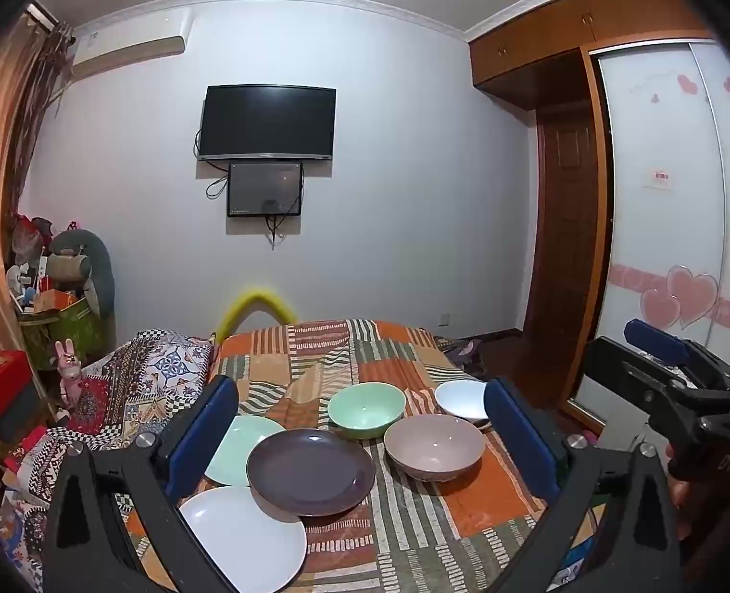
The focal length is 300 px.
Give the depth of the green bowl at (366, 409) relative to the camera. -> It's 55 centimetres away.
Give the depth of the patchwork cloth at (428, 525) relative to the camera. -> It's 29 centimetres away.
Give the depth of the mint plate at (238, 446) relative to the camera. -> It's 45 centimetres away.
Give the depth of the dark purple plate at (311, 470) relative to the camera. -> It's 39 centimetres away.
